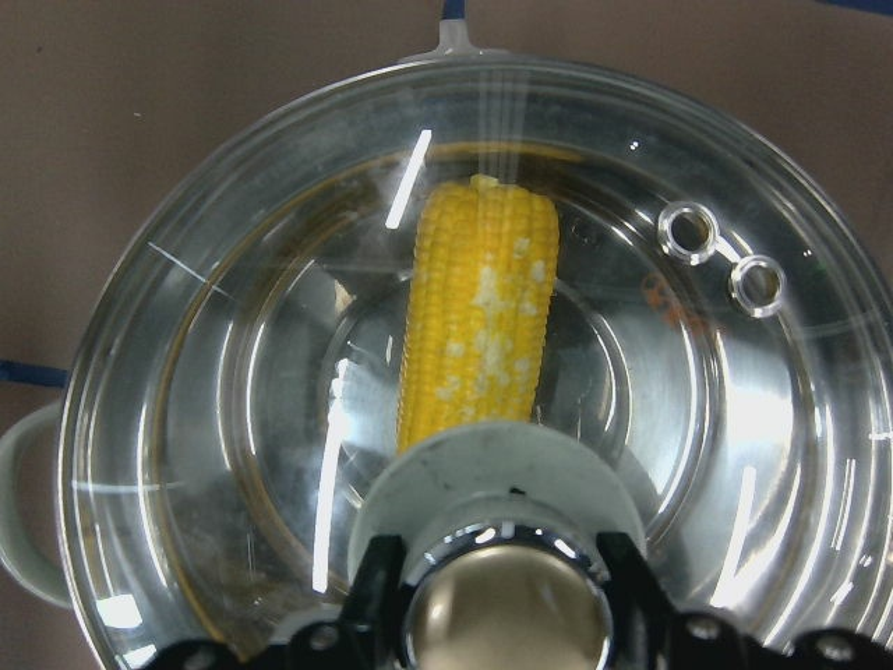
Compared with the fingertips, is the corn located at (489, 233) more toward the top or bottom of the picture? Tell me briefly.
The corn located at (489, 233) is nearer the top of the picture than the fingertips.
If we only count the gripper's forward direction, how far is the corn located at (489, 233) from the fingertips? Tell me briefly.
Approximately 65 mm.
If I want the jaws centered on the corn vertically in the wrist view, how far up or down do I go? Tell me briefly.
Target offset 85 mm up.
